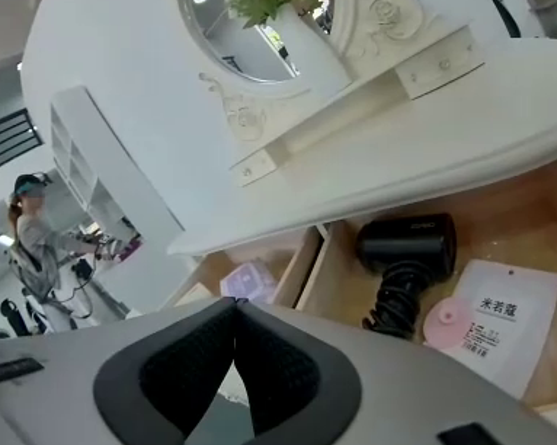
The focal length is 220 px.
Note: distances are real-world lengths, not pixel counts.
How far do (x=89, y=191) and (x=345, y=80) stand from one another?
5.759ft

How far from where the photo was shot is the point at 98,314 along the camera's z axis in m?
1.072

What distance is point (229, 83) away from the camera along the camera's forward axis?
0.595 meters

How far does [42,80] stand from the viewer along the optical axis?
110.1cm

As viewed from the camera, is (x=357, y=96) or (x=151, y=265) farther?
(x=151, y=265)

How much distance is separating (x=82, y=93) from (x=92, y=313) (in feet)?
4.707

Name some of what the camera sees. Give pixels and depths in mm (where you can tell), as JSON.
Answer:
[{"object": "black hair dryer", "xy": [407, 247], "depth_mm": 242}, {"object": "white packet", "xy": [506, 326]}]

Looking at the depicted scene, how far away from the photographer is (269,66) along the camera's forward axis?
54.6cm

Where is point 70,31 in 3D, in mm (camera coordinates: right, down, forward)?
(-1255, -1162, 654)

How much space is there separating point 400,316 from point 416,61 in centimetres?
41.8

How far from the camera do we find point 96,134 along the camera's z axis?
984 millimetres

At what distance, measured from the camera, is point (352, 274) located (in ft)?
1.057

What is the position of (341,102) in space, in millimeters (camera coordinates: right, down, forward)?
(163, -288, 490)

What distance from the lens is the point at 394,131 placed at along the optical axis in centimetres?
32.4

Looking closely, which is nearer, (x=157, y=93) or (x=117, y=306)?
(x=157, y=93)

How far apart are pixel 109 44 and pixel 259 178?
1033 millimetres

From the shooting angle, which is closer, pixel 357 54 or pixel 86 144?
pixel 357 54

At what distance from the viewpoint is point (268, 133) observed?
668 millimetres
